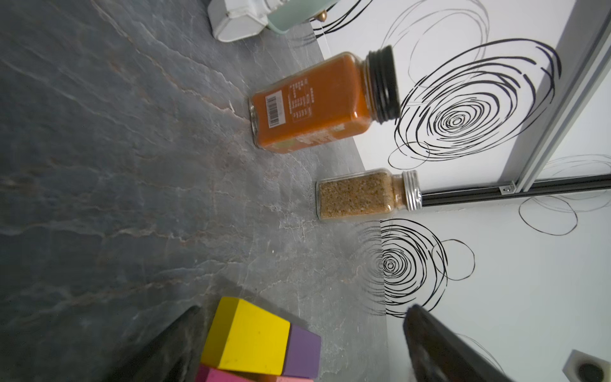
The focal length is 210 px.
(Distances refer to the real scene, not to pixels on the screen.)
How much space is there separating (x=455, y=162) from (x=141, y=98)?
0.773 meters

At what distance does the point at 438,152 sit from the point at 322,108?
62.3 centimetres

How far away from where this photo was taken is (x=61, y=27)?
77 millimetres

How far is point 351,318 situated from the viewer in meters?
0.335

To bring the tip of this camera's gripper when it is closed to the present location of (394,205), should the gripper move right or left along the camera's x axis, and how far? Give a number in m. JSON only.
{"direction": "right", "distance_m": 0.099}

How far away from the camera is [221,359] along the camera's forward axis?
0.336 ft

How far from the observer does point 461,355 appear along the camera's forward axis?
6.4 cm

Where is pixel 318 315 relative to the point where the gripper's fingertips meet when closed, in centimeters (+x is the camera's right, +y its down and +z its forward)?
(1.6, 7.5, 13.8)

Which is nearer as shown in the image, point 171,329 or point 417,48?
point 171,329

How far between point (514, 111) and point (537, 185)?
31.9 centimetres

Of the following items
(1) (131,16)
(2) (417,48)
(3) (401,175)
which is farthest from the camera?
(2) (417,48)

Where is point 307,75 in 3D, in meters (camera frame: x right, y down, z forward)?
(0.003, -0.073, 0.142)

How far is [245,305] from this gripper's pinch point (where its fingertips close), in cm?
4.2

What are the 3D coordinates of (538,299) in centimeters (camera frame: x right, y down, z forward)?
(62.0, 26.2, 56.0)

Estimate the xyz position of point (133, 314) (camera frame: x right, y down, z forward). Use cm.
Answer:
(-6.8, 4.5, 8.5)

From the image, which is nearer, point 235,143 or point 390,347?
point 235,143

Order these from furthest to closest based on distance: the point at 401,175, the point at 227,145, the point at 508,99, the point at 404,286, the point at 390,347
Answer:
the point at 404,286 → the point at 390,347 → the point at 508,99 → the point at 401,175 → the point at 227,145

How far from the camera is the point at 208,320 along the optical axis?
0.114 meters

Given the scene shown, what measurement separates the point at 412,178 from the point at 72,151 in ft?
0.810

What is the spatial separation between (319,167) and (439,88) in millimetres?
374

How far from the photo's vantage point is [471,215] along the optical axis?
2.341 ft

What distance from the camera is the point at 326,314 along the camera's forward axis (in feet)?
0.829

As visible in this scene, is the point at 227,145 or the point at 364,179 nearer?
the point at 227,145

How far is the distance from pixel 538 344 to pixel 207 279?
0.813m

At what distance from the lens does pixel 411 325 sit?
0.290ft

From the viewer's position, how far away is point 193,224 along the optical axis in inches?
4.48

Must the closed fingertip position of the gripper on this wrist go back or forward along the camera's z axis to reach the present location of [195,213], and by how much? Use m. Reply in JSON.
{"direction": "forward", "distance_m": 0.020}
